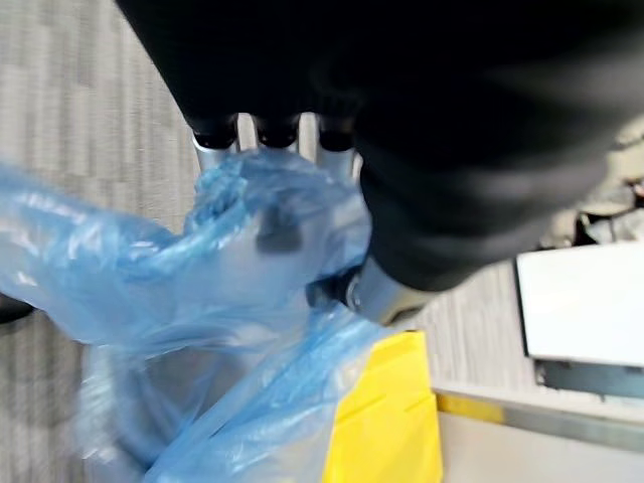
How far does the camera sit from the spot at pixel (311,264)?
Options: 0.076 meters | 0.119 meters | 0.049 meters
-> 0.119 meters
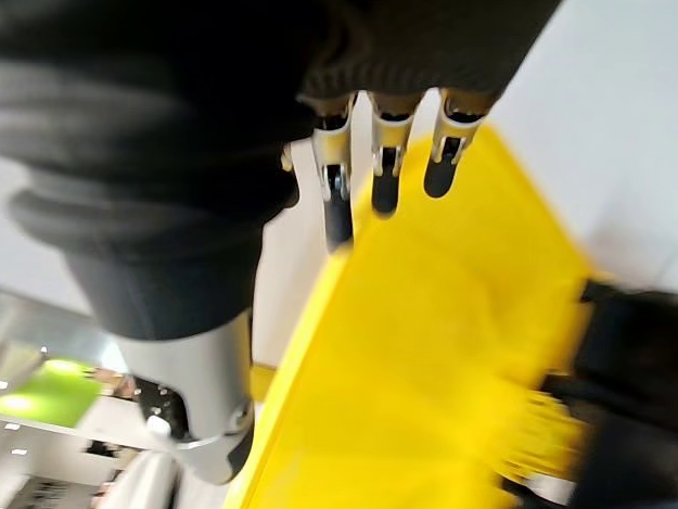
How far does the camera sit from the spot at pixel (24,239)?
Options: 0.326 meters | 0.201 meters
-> 0.201 meters
